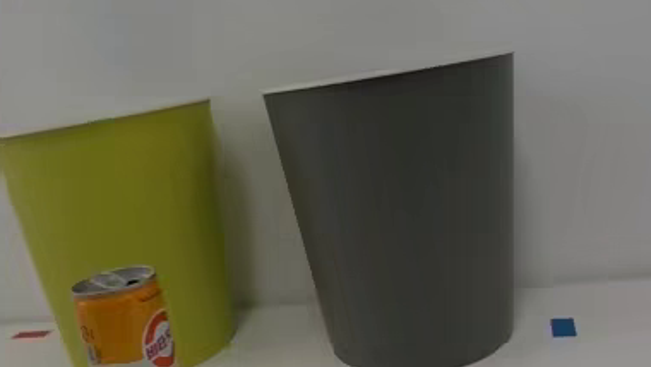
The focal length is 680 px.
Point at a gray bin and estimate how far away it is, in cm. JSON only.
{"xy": [405, 216], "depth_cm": 47.8}
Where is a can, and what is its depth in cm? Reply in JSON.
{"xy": [124, 326], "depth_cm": 39.6}
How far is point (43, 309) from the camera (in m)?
0.801
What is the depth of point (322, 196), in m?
0.496
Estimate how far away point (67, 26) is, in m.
0.685
